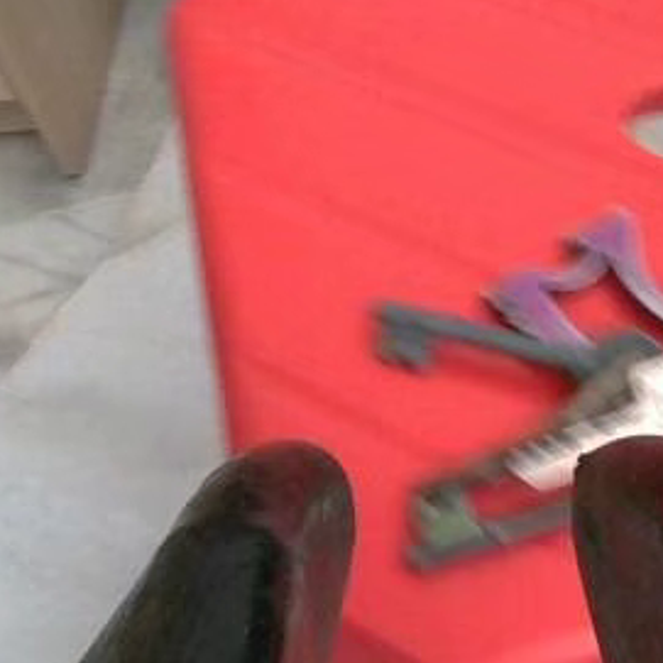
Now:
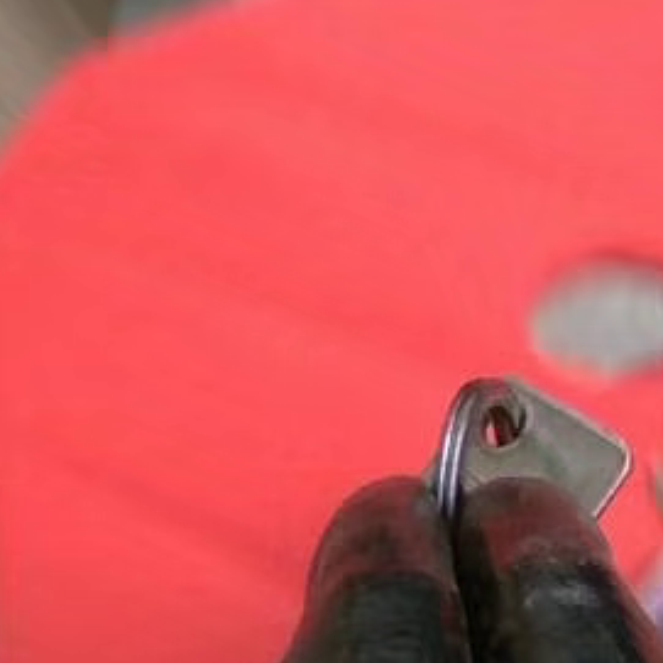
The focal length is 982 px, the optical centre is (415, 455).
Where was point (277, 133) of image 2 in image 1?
out of view
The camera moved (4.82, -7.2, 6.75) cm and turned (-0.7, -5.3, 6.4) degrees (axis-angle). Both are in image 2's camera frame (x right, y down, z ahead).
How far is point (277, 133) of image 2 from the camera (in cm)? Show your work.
Match in image 1: out of view, so can't triangulate
Estimated depth ~ 22.1 cm
